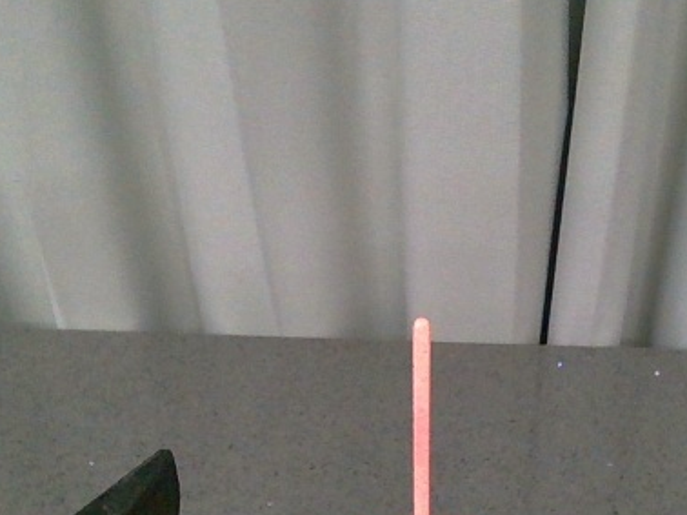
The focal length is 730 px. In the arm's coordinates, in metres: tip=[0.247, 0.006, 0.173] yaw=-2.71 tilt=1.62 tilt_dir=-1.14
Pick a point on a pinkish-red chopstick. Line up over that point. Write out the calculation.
Pinkish-red chopstick: at (420, 326)
Going straight down, the gripper lands: below the picture
Offset right in the picture ≈ -0.003 m
Offset up in the picture ≈ 0.173 m
Picture right, in the arm's axes = (cos(yaw), sin(yaw)) = (cos(-2.71), sin(-2.71)) = (-0.908, -0.418)
Picture up, in the arm's axes = (-sin(yaw), cos(yaw)) = (0.418, -0.908)
Move = offset right × picture right + offset up × picture up = -0.003 × (-0.908, -0.418) + 0.173 × (0.418, -0.908) = (0.075, -0.156) m
Target = tip + move = (0.247, 0.006) + (0.075, -0.156) = (0.322, -0.150) m
Distance to move = √(0.075² + (-0.156)²) = 0.173 m
Lined up to begin with (within 0.02 m)? 0.173 ≥ 0.02, so no
